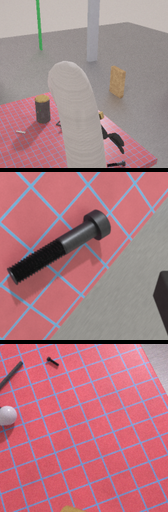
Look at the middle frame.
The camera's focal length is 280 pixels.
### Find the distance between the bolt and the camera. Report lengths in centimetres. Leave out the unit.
16.9

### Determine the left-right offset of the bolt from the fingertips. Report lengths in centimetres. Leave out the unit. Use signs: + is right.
+0.6

